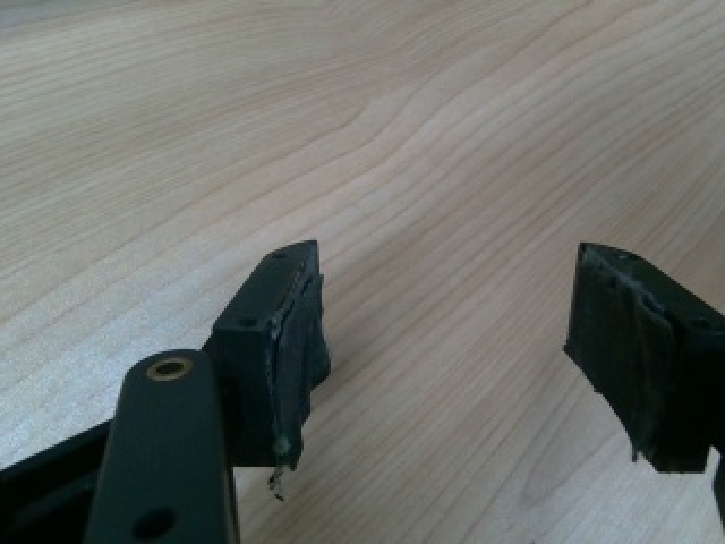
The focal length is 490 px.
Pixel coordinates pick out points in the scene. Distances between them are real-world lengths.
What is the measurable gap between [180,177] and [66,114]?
3.8 centimetres

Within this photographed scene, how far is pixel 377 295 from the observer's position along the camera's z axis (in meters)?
0.148

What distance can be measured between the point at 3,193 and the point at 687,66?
294mm

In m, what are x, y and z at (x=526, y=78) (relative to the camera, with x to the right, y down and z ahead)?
(0.071, -0.083, 0.205)

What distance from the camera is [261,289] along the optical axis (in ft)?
0.274

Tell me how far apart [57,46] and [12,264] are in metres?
0.075

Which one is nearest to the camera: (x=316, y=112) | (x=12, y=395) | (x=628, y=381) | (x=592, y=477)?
(x=628, y=381)

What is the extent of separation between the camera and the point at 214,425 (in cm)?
5.9

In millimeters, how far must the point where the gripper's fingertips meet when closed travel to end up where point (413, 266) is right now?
44

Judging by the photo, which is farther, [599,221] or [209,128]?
[599,221]

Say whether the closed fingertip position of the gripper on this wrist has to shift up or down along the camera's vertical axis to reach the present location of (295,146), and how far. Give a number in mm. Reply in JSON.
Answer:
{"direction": "up", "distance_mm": 48}

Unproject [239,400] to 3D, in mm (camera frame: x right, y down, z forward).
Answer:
(-18, 19, 74)

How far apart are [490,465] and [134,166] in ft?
0.437

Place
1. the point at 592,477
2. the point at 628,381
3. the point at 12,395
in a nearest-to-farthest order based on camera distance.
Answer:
the point at 628,381
the point at 12,395
the point at 592,477

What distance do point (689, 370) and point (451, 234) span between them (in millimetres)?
100

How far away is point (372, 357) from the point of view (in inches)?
5.49

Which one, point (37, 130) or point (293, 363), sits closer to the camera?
point (293, 363)

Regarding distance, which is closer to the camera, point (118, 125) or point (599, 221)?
point (118, 125)

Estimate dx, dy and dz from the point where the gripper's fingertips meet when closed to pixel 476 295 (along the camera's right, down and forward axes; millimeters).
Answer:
(18, 1, 44)

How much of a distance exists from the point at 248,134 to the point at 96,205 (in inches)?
1.94

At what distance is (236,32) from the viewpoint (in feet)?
0.584

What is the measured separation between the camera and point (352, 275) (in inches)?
5.85

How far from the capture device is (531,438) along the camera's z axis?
0.458 ft

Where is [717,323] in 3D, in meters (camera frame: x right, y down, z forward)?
(0.052, 0.007, 0.067)

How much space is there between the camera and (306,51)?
0.182m

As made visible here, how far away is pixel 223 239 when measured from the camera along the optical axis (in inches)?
5.68

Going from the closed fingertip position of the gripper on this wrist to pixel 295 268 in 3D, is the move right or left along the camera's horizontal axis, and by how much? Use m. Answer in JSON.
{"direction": "left", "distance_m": 0.031}
